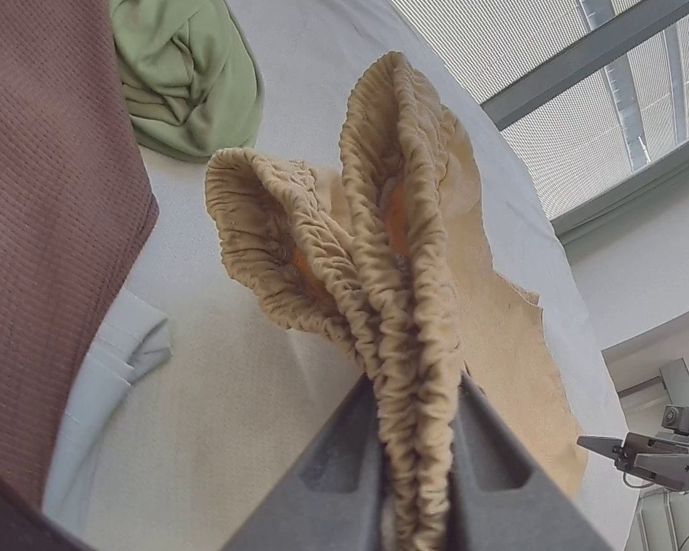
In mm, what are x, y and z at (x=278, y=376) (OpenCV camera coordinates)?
(-32, 48, 158)

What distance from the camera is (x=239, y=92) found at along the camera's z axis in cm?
15.7

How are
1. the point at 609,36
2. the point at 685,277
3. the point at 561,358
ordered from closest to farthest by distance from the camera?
the point at 561,358, the point at 609,36, the point at 685,277

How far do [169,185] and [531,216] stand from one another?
0.969 meters

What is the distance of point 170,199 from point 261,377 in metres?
0.092

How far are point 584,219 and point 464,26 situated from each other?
4.564 feet

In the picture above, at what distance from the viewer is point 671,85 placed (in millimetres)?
928

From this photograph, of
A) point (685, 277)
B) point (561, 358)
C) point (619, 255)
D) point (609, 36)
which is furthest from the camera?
point (619, 255)

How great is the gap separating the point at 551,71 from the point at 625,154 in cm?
81.6

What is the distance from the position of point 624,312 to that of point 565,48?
60.22 inches

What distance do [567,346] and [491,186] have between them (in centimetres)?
35.5

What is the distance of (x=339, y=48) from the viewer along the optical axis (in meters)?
0.325

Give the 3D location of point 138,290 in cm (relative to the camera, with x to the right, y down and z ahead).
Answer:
(-8.3, 0.9, 12.5)

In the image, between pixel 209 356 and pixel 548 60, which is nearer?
pixel 209 356

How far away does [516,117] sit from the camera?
46.85 inches

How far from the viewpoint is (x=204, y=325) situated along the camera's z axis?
14.2 centimetres

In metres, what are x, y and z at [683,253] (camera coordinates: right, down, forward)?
(1.910, -0.008, 1.252)

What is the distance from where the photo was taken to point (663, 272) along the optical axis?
1.343 meters

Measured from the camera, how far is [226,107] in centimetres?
15.1

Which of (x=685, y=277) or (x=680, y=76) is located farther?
(x=685, y=277)

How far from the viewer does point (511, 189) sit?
0.783m

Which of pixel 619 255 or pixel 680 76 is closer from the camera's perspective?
pixel 680 76

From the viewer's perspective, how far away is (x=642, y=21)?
0.699m
